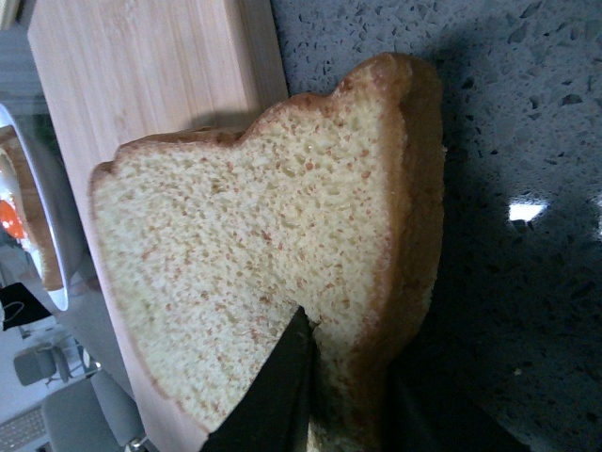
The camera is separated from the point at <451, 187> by 89 millimeters.
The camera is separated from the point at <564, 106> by 70 millimeters.
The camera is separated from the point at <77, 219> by 337 millimeters.
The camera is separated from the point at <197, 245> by 115 millimeters.
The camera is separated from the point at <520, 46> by 72 millimeters.
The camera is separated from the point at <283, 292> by 94 millimeters.
